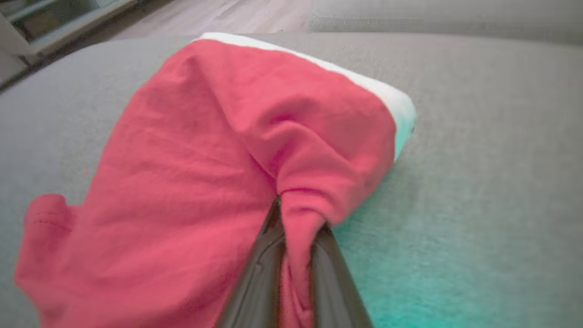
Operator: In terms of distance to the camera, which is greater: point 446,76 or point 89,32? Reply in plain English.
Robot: Of point 446,76 and point 89,32, the one farther from the camera is point 89,32.
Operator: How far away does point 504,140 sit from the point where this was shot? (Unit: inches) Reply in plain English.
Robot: The camera is separated from point 504,140 by 4.8 inches.
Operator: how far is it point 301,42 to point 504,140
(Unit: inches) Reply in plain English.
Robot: The distance separating point 301,42 and point 504,140 is roughly 8.1 inches.
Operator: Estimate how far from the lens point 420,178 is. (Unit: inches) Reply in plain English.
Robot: The z-distance from the camera to point 420,178 is 4.5 inches.
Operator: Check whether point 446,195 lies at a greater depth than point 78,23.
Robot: no
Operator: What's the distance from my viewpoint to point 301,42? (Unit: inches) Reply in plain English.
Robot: From the viewpoint of this photo, point 301,42 is 9.5 inches away.
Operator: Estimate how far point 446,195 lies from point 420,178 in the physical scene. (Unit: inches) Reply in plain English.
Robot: The distance separating point 420,178 and point 446,195 is roughly 0.6 inches.
